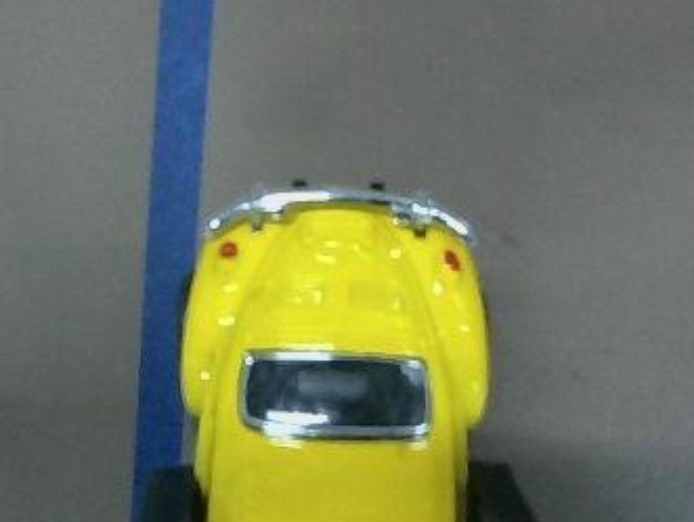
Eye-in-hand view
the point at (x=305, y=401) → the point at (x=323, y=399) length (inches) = 0.1
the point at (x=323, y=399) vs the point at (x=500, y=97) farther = point at (x=500, y=97)
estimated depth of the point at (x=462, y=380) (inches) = 5.7
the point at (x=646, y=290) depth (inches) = 8.0
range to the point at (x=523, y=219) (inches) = 7.7
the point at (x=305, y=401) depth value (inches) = 5.3
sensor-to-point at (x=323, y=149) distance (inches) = 7.5
